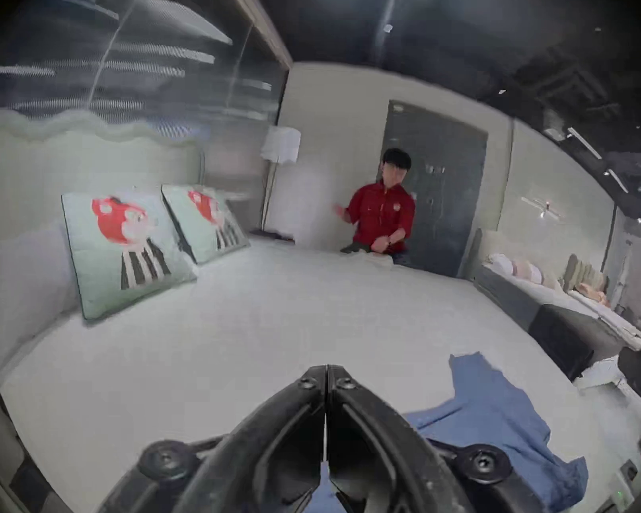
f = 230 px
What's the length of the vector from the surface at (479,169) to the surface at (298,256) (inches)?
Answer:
Approx. 112.6in.
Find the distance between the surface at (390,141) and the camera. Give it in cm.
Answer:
Approx. 258.9cm.
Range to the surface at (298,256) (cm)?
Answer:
Approx. 120.2cm.
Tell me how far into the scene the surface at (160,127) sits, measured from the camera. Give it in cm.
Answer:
Approx. 95.4cm.
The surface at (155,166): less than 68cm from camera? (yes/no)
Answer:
No.
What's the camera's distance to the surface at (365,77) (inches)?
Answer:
Approx. 94.7in.
